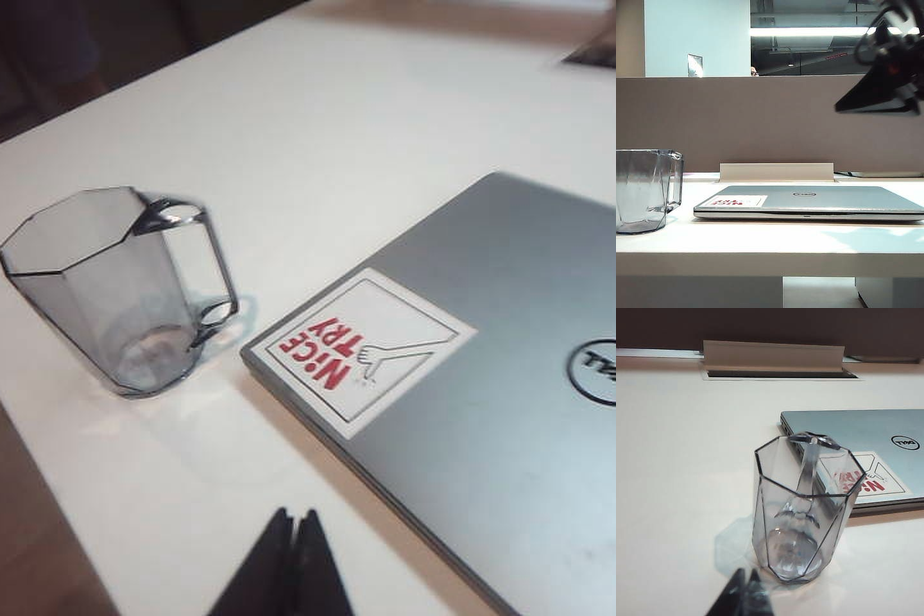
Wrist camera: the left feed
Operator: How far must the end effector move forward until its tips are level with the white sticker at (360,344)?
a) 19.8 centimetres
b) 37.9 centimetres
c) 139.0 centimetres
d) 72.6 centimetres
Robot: a
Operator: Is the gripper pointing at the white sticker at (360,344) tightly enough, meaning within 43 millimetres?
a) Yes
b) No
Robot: b
